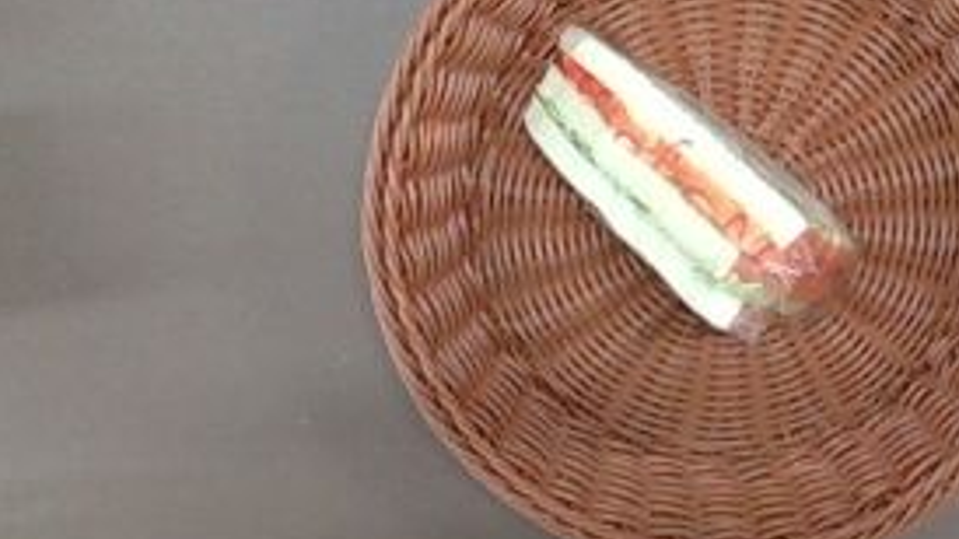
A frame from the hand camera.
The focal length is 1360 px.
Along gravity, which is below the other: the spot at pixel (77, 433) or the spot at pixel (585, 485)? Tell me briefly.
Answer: The spot at pixel (77, 433) is lower.
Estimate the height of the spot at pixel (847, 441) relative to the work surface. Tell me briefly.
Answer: It's 2.0 centimeters up.
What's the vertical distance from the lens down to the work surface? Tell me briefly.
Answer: The camera is at 59.4 centimeters.
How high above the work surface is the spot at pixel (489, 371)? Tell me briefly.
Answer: It's 2.3 centimeters up.
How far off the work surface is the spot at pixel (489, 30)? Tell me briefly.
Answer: Its height is 3.6 centimeters.
